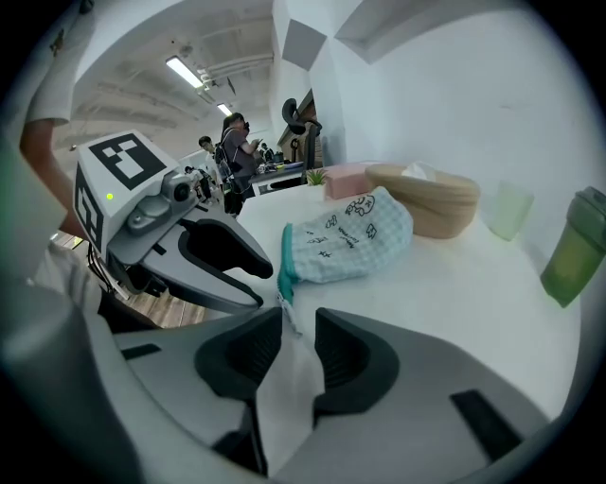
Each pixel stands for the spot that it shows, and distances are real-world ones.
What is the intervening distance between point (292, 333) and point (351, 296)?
2.76 inches

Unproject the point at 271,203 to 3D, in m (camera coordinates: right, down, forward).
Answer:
(-0.095, -0.112, 0.436)

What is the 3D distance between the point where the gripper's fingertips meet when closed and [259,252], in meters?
0.069

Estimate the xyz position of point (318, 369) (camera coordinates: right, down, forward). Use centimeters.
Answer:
(1.3, 10.2, 8.9)

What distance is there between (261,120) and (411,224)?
220.85 inches

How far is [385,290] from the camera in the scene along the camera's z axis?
0.135 metres

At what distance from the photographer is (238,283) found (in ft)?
0.362

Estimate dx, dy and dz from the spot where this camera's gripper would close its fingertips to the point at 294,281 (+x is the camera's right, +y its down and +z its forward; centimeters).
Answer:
(-0.1, -0.6, 5.1)

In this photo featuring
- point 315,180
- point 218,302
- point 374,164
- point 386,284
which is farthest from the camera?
point 315,180

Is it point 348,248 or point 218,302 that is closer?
point 218,302

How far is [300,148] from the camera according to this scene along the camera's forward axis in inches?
88.33

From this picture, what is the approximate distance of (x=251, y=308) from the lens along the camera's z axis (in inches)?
4.23

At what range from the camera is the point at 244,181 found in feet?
4.659

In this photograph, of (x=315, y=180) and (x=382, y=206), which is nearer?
(x=382, y=206)

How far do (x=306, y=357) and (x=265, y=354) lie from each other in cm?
3.7

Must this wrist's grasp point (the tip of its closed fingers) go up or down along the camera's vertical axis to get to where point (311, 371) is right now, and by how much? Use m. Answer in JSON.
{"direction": "down", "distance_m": 0.051}

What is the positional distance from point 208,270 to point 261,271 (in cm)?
5.7

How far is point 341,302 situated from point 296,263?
0.224ft

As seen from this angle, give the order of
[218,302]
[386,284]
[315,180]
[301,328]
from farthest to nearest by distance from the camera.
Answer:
[315,180], [386,284], [301,328], [218,302]

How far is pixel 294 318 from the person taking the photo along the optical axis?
125mm

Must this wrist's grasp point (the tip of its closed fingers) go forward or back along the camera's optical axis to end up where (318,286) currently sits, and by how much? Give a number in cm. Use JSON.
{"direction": "forward", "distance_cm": 5.0}

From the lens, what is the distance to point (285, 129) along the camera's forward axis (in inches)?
101.36

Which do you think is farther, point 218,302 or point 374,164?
point 374,164

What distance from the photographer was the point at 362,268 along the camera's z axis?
15.1 cm

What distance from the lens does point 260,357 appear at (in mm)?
78

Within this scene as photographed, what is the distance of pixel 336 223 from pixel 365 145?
65.4 centimetres

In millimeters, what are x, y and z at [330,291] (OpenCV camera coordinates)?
(32, 57, 149)
